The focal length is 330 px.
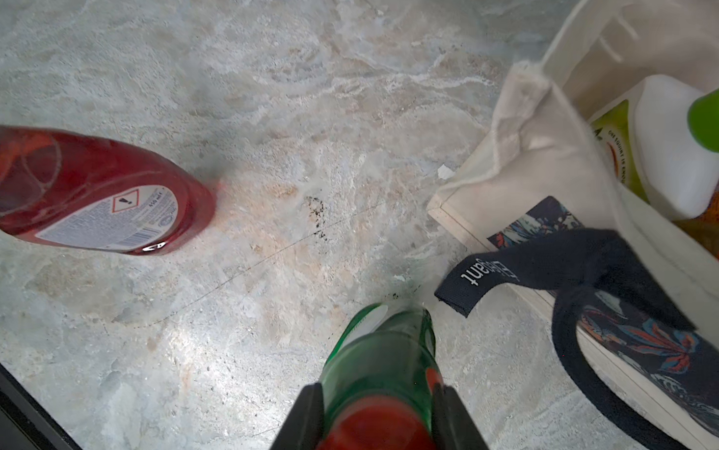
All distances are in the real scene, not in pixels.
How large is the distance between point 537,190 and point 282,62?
0.992 ft

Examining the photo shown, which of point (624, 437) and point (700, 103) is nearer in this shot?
point (700, 103)

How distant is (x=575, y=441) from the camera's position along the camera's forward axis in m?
0.303

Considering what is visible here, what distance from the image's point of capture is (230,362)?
32.1 cm

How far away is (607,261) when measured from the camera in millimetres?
115

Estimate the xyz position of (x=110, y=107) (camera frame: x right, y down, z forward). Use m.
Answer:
(-0.267, -0.119, 0.366)

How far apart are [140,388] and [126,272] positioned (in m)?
0.102

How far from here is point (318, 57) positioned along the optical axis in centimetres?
37.0

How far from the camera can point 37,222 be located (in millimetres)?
191

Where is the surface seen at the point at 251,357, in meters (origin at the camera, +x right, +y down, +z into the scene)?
(-0.102, 0.117, 0.321)

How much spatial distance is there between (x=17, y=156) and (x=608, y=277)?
0.269 m

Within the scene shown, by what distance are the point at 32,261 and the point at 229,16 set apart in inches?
12.20

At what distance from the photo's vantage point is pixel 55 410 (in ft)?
1.040

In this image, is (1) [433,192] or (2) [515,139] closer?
(2) [515,139]

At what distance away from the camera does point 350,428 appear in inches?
2.66

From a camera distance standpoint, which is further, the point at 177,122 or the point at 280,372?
the point at 177,122

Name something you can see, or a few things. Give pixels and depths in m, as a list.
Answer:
- red bottle (74,196): 0.195 m

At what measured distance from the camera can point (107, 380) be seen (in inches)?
12.62
